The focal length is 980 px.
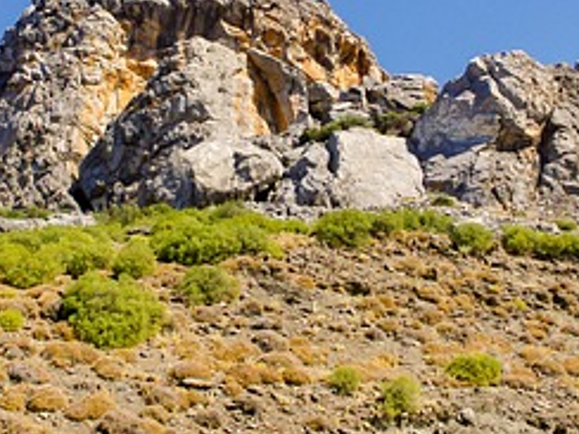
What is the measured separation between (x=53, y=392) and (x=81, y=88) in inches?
1580

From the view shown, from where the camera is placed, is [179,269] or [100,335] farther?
[179,269]

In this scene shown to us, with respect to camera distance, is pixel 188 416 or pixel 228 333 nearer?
pixel 188 416

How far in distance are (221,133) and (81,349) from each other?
1119 inches

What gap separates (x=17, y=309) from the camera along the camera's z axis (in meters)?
26.3

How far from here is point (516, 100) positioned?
163 ft

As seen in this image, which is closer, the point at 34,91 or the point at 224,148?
the point at 224,148

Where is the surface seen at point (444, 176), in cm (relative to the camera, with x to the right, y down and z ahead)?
(731, -196, 4704)

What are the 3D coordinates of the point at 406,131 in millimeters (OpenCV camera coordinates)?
(6376, -4705, 53944)

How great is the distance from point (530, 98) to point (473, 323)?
24.1 meters

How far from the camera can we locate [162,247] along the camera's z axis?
3207 centimetres

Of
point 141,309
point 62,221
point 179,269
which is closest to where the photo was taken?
point 141,309

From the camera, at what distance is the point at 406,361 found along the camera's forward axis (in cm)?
2562

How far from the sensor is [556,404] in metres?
23.8

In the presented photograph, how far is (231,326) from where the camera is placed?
87.8 ft

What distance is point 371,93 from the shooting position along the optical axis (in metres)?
63.2

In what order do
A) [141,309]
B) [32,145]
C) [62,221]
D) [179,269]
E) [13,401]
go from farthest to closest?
[32,145], [62,221], [179,269], [141,309], [13,401]

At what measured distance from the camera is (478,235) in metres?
34.9

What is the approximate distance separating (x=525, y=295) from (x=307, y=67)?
39.3 meters

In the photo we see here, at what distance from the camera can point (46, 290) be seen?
28174 millimetres

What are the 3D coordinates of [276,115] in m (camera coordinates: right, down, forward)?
(-0.83, -6.37, 60.89)

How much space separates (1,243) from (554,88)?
31.8 meters

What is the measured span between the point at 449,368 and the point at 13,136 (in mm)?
38775
